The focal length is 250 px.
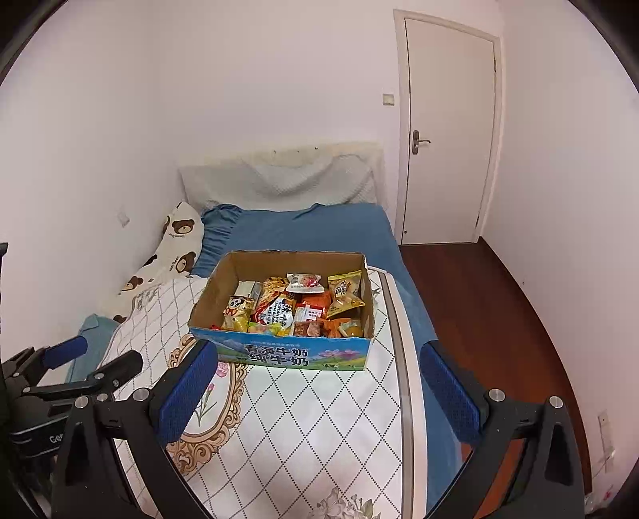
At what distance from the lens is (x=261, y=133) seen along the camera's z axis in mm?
1451

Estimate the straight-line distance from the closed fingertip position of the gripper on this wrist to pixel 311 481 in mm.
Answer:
328

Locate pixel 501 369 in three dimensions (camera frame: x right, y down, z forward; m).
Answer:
(1.104, 0.605, 1.092)

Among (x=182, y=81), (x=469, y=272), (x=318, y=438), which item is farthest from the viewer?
(x=469, y=272)

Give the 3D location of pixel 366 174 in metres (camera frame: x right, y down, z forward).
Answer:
(0.322, -0.647, 1.575)

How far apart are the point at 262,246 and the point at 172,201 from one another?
0.821m

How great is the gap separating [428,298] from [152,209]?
1.949m

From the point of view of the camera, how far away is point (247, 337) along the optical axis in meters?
0.379

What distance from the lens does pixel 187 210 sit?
57.62 inches

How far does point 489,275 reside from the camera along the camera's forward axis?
5.592 ft

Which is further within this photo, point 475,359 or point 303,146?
point 303,146

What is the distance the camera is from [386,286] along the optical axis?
2.039 ft

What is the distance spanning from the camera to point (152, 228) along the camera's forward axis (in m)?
1.298

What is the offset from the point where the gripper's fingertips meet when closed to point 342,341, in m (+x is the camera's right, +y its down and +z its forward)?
(0.035, 0.074, 0.238)

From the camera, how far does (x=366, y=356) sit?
1.291 ft

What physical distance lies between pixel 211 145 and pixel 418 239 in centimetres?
185.7

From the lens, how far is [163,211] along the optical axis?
4.599 ft

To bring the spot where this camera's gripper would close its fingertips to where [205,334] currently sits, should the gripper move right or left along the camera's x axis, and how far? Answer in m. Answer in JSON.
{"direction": "left", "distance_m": 0.199}

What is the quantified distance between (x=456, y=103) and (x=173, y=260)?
215.0 centimetres

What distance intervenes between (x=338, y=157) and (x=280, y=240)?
679 mm

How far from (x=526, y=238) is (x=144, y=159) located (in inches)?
106.68

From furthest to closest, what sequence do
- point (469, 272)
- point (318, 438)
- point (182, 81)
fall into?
point (469, 272) → point (182, 81) → point (318, 438)

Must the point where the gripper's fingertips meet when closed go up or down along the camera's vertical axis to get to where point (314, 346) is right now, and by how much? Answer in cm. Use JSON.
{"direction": "down", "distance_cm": 8.7}

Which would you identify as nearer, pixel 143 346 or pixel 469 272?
pixel 143 346

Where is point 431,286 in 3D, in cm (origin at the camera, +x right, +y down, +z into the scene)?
(82.2, 12.8, 167.8)

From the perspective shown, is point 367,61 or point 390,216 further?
point 390,216

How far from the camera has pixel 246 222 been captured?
1.599 m
